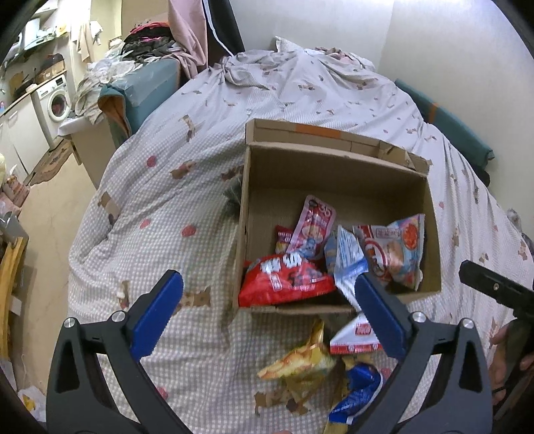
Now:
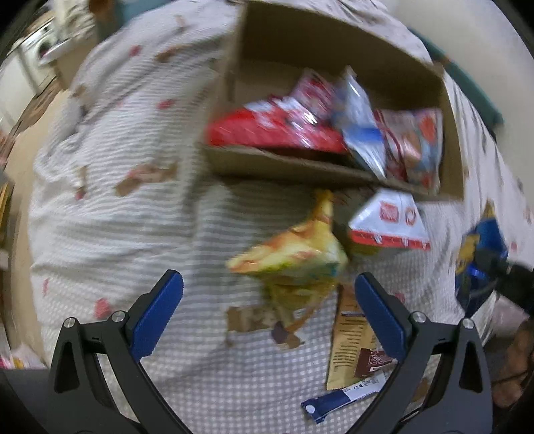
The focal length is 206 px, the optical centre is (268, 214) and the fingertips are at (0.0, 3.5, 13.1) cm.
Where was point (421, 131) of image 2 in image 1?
[404, 240]
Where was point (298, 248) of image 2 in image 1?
[301, 363]
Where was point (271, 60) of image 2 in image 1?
[276, 188]
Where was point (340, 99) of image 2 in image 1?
[331, 249]
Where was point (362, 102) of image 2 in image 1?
[348, 247]
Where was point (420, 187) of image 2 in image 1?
[405, 283]
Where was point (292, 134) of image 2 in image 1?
[294, 290]
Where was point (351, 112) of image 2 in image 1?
[339, 261]
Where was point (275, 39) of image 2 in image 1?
[279, 175]
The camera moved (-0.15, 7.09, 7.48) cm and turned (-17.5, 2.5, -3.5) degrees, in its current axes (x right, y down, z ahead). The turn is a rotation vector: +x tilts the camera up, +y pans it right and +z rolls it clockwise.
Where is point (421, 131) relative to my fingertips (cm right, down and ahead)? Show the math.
In image 1: (404, 240)
Lens distortion: too large to triangulate
Depth ≈ 18.5 cm
Right of the camera ≈ 18.8 cm
Down from the camera ≈ -10.1 cm
From the fingertips = (right, down, depth) - fingertips = (18.8, -10.1, 18.5) - (0.0, 3.5, 13.1) = (18.8, -13.6, 5.4) cm
Between the fingers? no
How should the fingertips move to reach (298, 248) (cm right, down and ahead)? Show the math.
In image 1: (301, 363)
Lens distortion: too large to triangulate
Depth ≈ 12.2 cm
Right of the camera = (x - centre x) × depth / focal length = (298 - 268) × 12.2 / 206 = 1.8 cm
Down from the camera = (y - centre y) × depth / focal length = (248 - 214) × 12.2 / 206 = 2.0 cm
From the fingertips = (right, down, depth) - fingertips = (1.8, 2.0, 12.2) - (0.0, 3.5, 13.1) = (1.8, -1.5, -0.9) cm
Between the fingers? maybe
